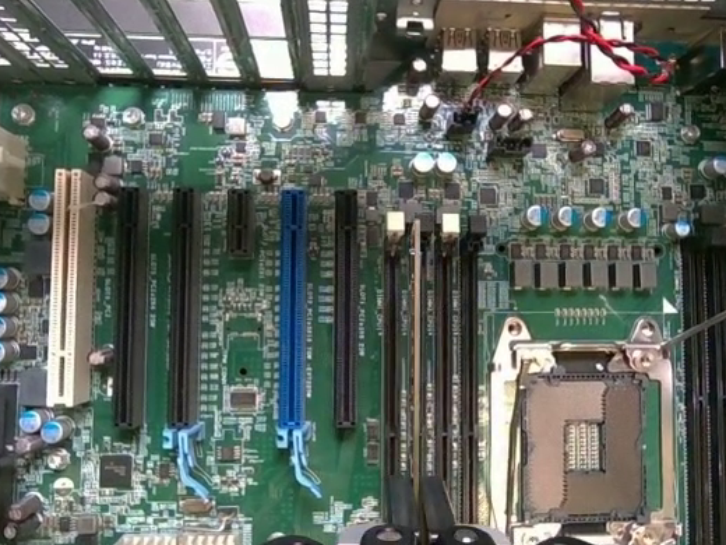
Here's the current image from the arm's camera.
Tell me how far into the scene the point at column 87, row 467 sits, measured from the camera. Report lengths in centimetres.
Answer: 20.8 cm.
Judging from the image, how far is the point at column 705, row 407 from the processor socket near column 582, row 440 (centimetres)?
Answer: 5.3 cm.
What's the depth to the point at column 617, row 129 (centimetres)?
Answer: 23.0 cm.
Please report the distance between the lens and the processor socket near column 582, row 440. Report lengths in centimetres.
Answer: 21.7 cm.
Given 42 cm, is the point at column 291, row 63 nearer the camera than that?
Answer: Yes.
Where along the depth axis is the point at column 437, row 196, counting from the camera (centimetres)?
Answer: 22.4 cm.
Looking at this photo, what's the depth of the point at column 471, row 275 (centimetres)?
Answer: 21.9 cm.
